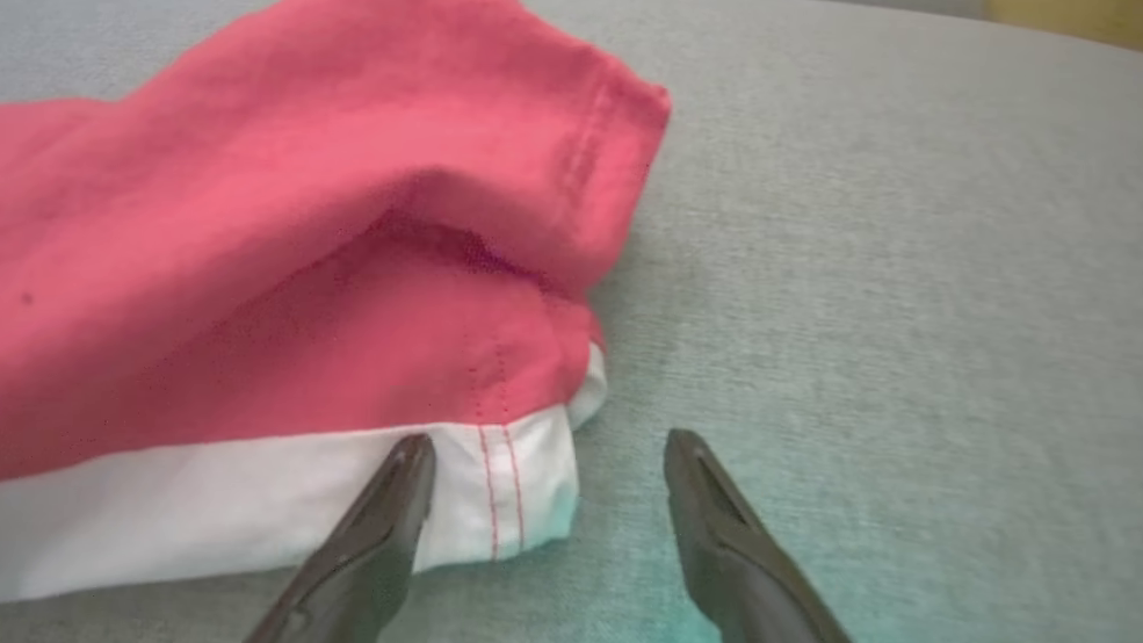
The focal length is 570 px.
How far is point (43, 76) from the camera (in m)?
0.20
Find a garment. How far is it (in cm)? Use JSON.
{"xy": [143, 289], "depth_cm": 8.3}
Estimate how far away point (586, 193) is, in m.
0.12
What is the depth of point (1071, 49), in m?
0.26
